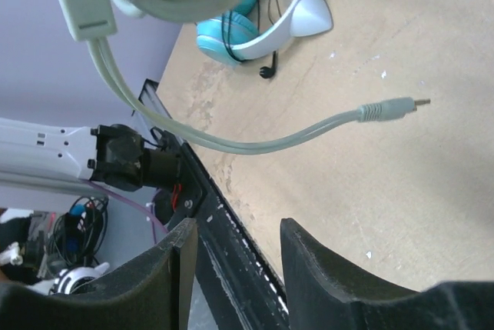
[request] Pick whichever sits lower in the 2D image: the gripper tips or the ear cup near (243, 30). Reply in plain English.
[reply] In the 2D image, the gripper tips appear lower than the ear cup near (243, 30).
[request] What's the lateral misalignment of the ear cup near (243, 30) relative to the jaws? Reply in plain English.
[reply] The side-to-side move that centers the gripper on the ear cup near (243, 30) is 0.004 m right.
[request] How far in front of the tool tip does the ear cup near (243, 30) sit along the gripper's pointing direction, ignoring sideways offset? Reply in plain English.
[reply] The ear cup near (243, 30) lies ahead of the gripper tips, along the gripper axis, by 0.334 m.
